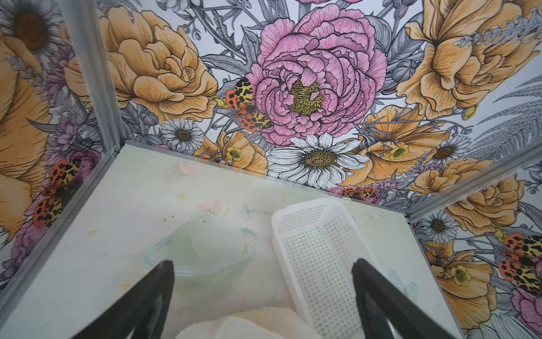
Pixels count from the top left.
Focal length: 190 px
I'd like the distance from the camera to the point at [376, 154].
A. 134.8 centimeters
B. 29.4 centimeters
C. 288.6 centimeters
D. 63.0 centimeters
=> D. 63.0 centimeters
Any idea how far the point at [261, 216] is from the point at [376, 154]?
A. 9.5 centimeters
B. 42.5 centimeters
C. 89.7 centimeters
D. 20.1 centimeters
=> B. 42.5 centimeters
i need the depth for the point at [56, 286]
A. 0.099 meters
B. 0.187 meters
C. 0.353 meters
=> C. 0.353 meters
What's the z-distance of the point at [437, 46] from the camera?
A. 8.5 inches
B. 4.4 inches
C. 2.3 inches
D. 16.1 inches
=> D. 16.1 inches
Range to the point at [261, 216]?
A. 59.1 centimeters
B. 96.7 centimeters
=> A. 59.1 centimeters
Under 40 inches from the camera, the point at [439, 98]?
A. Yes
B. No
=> A. Yes
